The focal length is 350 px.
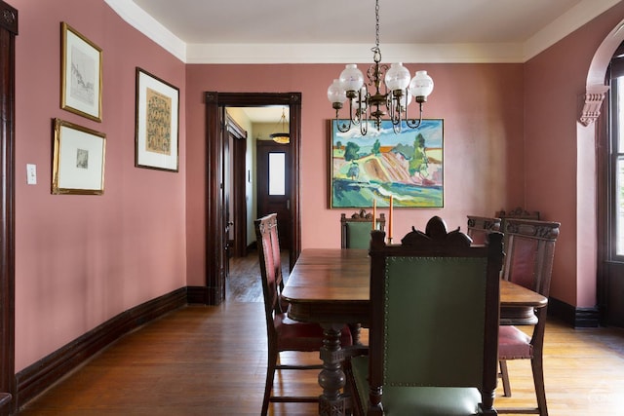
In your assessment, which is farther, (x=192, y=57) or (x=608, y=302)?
(x=192, y=57)

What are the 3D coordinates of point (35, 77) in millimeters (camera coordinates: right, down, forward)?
(-1666, -787, 2137)

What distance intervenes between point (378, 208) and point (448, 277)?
9.29 ft

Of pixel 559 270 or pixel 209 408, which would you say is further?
pixel 559 270

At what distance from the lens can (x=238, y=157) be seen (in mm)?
6953

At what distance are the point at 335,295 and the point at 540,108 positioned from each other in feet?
11.3

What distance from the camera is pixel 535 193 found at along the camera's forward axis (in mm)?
3736

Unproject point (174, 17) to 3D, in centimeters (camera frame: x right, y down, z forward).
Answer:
(-130, -181, 335)

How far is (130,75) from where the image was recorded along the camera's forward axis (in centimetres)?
316

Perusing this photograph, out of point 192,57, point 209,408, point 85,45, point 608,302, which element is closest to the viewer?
point 209,408

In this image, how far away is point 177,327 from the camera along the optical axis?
3.21 meters

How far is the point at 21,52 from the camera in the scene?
2.03m

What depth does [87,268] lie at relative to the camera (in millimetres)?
2623

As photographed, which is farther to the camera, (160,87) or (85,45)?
(160,87)

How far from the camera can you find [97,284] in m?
2.73

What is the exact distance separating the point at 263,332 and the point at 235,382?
32.8 inches

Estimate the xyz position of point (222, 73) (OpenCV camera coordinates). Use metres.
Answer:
(-0.99, -1.49, 3.94)

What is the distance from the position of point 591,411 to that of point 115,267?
3.39m

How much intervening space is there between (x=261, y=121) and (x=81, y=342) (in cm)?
617

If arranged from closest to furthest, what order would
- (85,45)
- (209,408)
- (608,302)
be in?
(209,408), (85,45), (608,302)

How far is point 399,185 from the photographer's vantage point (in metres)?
3.91

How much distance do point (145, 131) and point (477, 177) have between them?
11.4ft

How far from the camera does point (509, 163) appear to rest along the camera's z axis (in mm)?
3910
